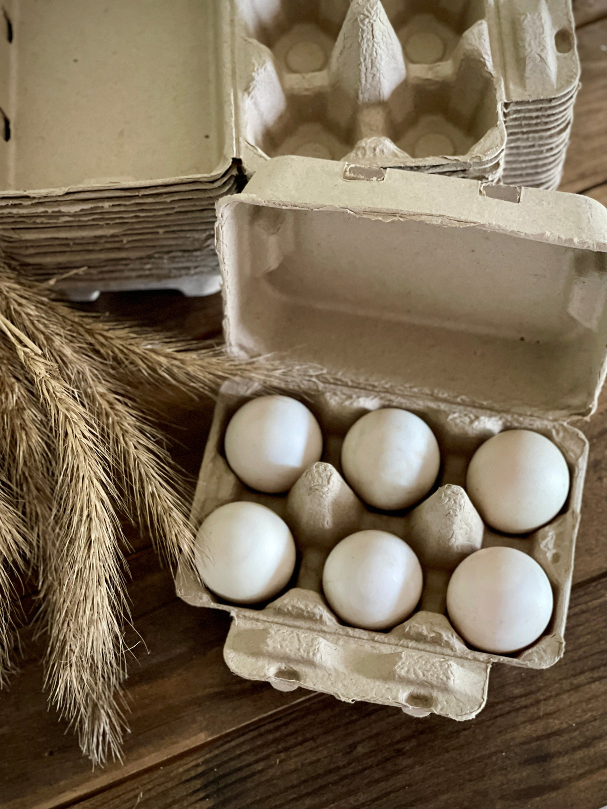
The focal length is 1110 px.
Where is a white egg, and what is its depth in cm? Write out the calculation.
Position in the image: (499, 599)
Endpoints: (464, 560), (535, 640)
Size in pixels = sqrt((535 - 464)**2 + (640 - 560)**2) = 107 px
Real size ~ 4.5 cm
Depth = focal length * real size / size in pixels = 1110 * 4.5 / 107 = 46.7 cm
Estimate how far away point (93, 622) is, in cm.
46.3
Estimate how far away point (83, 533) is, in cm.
46.5
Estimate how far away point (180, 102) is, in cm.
52.7
